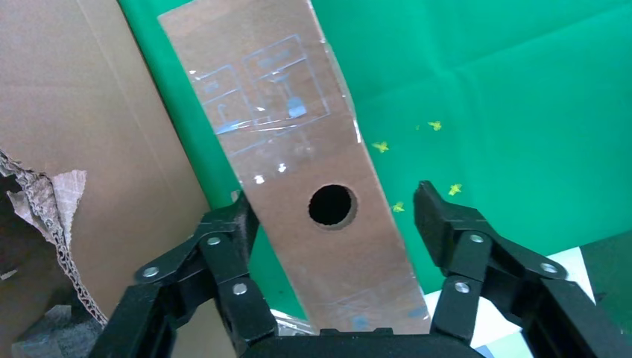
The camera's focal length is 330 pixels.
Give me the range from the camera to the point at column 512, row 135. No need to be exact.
36 centimeters

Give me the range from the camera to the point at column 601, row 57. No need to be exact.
34 centimeters

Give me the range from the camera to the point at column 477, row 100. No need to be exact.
35 centimeters

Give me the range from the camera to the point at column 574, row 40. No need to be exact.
33 centimeters

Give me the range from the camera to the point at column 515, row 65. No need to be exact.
34 centimeters

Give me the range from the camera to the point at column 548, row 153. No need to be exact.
37 centimeters

